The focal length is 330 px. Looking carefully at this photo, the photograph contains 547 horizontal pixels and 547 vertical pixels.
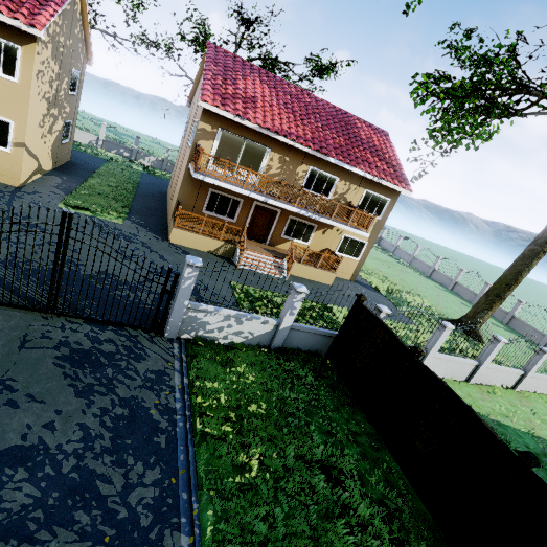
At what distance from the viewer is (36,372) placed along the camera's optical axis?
6707 millimetres

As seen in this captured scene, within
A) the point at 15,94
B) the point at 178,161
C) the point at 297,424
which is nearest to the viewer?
the point at 297,424

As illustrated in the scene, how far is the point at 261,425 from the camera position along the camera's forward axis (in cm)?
778

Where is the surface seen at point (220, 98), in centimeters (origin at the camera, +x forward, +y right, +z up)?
(1639, -264, 853)

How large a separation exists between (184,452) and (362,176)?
59.8ft

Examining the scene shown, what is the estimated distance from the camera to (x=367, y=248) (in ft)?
74.9

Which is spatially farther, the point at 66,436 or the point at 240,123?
the point at 240,123

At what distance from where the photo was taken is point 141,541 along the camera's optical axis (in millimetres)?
4862

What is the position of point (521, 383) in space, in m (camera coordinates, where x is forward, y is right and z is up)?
(15.94, 11.35, -5.06)

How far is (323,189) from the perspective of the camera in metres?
20.1

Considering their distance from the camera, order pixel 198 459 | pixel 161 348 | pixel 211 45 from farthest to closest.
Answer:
pixel 211 45, pixel 161 348, pixel 198 459

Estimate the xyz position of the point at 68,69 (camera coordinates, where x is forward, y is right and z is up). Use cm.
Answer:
(1865, -1170, 1161)

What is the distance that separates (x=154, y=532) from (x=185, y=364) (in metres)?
4.10

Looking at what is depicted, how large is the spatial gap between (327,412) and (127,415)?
513 centimetres

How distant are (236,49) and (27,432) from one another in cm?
4384

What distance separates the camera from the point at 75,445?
5.72 metres

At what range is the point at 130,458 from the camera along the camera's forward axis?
5911 mm

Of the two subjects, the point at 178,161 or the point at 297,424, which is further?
the point at 178,161

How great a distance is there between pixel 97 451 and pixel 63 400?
1.38 meters

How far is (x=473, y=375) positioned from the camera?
14.7 metres

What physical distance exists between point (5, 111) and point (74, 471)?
16.1m

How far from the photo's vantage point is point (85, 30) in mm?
19847

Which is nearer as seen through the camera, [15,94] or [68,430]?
[68,430]
